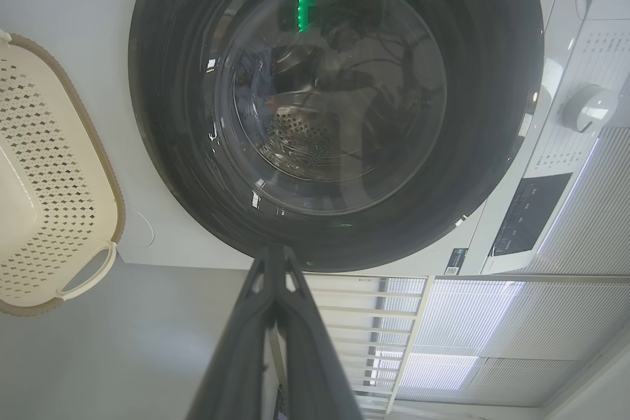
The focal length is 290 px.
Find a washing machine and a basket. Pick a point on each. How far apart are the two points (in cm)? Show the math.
Washing machine: pixel (356, 130), depth ≈ 39.9 cm
Basket: pixel (17, 206), depth ≈ 41.8 cm
Offset across the image ≈ 51.3 cm
Depth offset = 41.8 - 39.9 = 1.9 cm
Total distance = √(offset across the image² + depth offset²) = √(51.3² + 1.9²) = 51.3 cm
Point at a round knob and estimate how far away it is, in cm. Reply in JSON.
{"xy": [592, 104], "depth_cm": 30.3}
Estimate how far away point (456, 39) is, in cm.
29.1
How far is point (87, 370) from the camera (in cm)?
52.3
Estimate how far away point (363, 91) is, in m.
0.371
